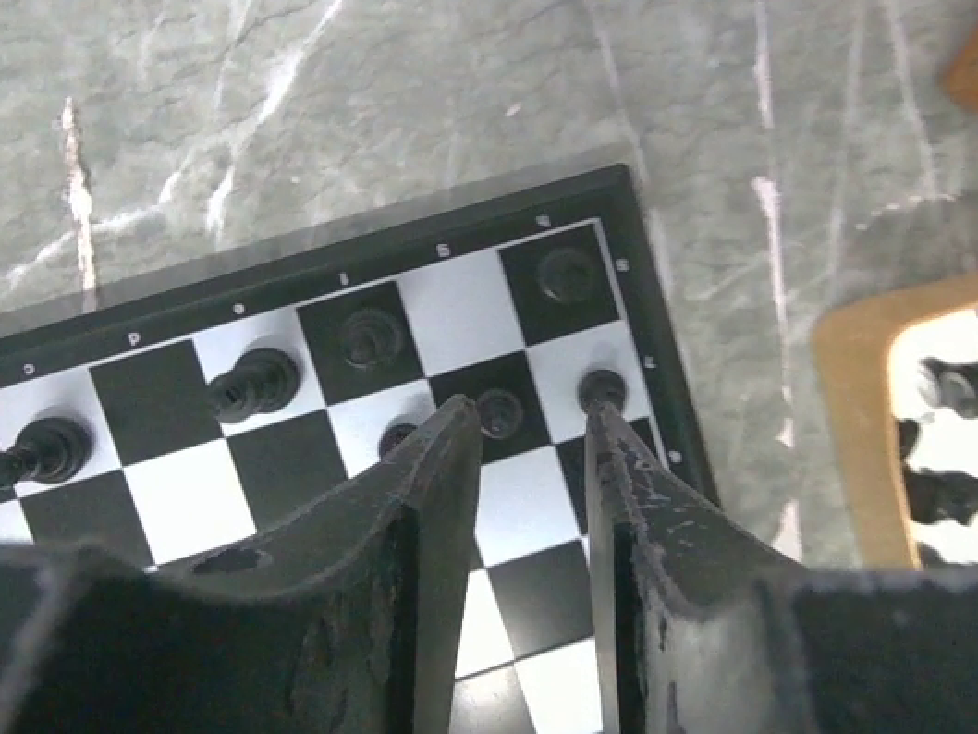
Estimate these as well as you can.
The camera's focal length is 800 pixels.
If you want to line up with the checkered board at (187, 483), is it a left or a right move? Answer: Left for the checkered board at (187, 483).
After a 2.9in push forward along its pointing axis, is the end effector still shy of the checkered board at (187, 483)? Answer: no
